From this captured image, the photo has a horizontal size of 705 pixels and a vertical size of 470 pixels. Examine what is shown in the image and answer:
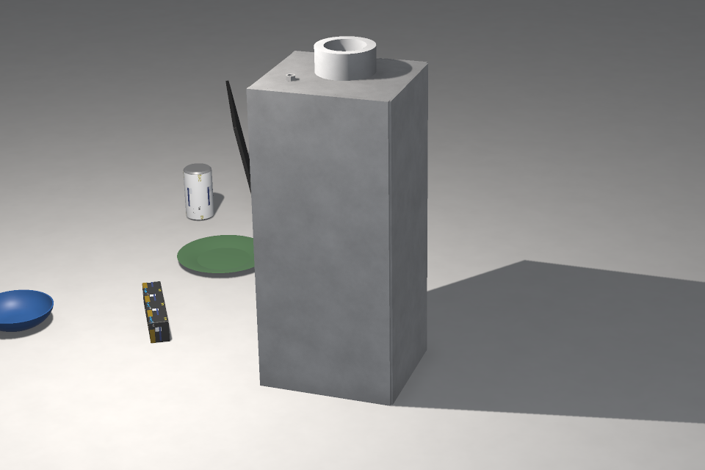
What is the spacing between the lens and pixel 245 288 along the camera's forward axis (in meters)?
3.177

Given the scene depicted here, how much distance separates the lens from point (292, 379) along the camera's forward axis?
276.3 centimetres

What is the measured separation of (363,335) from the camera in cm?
267.7

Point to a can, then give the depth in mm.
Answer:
[198, 192], 3482 mm

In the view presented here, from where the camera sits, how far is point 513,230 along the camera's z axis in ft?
11.273

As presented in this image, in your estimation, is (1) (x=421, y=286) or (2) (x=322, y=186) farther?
(1) (x=421, y=286)

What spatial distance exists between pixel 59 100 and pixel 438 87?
43.47 inches

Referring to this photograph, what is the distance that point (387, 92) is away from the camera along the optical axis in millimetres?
2529

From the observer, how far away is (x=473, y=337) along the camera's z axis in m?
2.956

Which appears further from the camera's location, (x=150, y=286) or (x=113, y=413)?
(x=150, y=286)

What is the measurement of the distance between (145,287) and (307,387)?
0.502m

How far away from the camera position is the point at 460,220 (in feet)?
11.455

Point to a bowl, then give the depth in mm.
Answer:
(23,309), 3083 mm

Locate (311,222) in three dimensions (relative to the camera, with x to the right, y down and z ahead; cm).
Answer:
(-7.1, -2.2, 262.1)

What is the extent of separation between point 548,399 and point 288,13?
2.733 metres

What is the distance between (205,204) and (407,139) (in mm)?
996

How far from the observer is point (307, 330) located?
106.75 inches

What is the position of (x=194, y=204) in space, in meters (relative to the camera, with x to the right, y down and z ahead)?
(-0.367, -0.071, 3.495)
